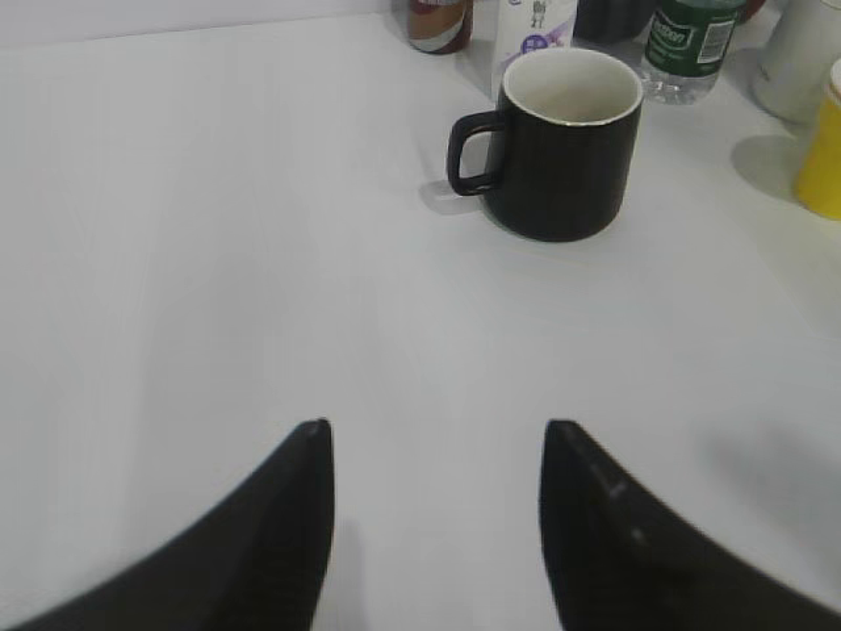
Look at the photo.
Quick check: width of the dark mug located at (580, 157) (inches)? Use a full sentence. From the image, the width of the dark mug located at (580, 157) is estimated at 4.1 inches.
